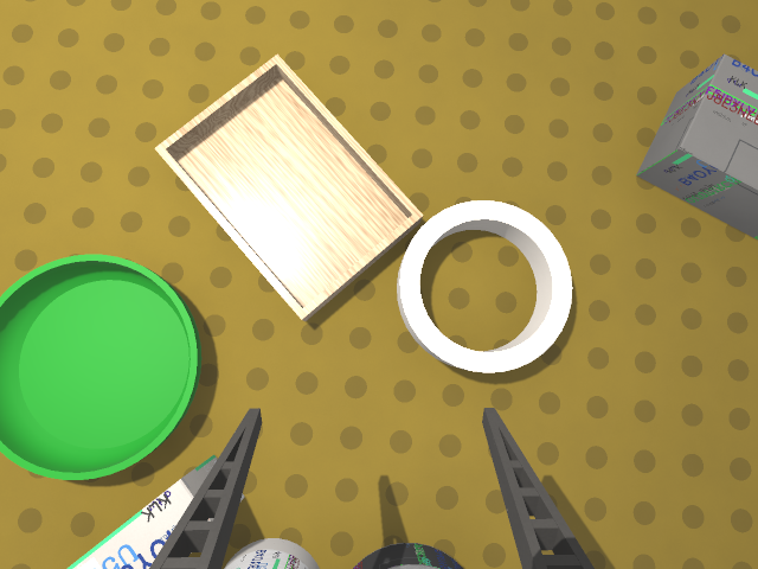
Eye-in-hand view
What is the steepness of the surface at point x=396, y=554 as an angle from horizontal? 90°.
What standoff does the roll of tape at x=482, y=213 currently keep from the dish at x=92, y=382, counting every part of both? 4.5 inches.
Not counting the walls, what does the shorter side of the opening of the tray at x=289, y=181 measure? 3.3 inches.
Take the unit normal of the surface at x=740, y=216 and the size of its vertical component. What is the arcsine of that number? 0°.
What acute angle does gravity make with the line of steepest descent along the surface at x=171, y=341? 90°.
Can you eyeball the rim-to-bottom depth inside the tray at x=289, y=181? 0.5 inches.
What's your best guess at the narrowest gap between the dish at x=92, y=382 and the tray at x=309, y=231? 1.7 inches.
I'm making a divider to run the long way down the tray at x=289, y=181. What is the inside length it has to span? 4.9 inches.
